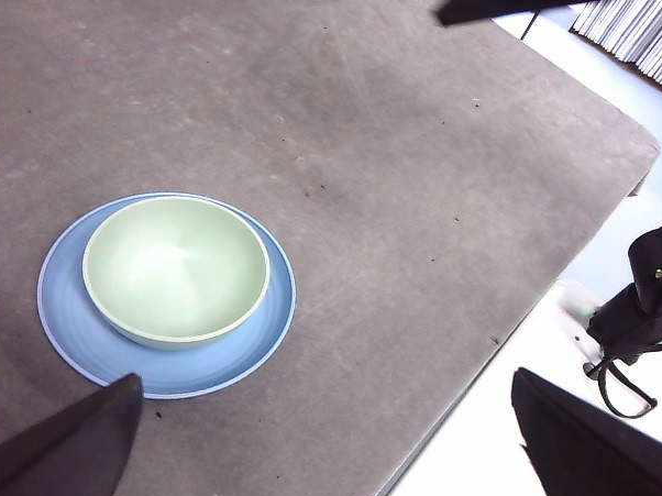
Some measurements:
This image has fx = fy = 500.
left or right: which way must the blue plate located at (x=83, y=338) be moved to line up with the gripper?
right
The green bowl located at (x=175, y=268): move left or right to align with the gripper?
right
